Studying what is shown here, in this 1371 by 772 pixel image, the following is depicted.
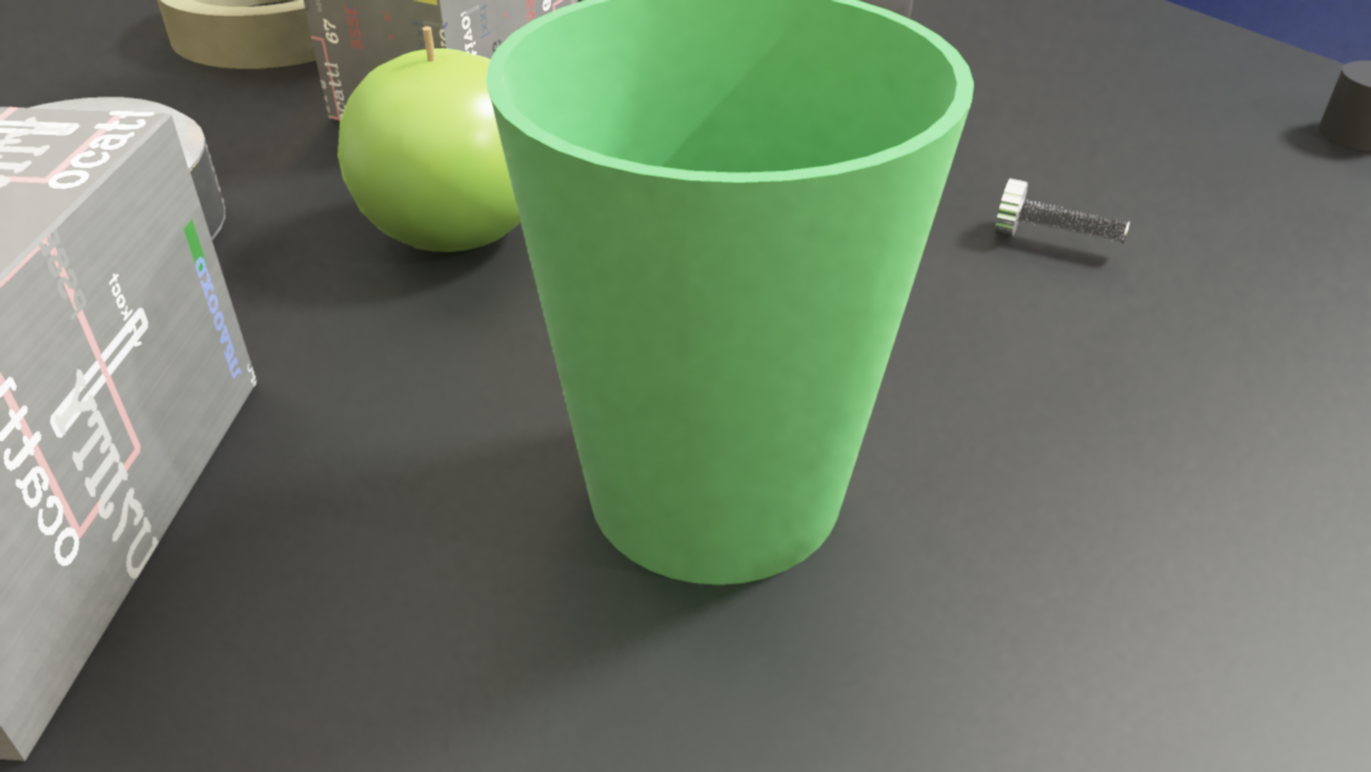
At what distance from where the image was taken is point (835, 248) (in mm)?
184

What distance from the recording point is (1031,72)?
19.01 inches

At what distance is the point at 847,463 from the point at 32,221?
178 millimetres

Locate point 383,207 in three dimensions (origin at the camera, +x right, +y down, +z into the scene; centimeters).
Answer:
(-9.4, -5.5, 33.2)

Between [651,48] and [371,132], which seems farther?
[371,132]

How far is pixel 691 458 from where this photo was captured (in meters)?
0.22

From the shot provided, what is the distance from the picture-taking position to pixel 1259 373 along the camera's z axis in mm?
314

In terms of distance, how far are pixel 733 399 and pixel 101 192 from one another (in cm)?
14.4

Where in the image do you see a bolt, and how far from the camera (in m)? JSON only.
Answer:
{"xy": [1050, 217], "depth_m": 0.363}

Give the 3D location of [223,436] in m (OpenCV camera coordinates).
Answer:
(-0.125, 0.014, 0.291)

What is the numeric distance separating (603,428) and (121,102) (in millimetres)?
255

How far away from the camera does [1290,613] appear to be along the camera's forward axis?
9.67 inches

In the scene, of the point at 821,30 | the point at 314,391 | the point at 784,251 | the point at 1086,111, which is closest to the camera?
the point at 784,251

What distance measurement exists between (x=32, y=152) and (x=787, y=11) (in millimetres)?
171

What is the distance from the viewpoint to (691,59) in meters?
0.25

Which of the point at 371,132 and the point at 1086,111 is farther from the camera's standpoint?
the point at 1086,111

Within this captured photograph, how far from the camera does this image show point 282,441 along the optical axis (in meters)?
0.29

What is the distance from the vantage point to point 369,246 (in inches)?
14.41
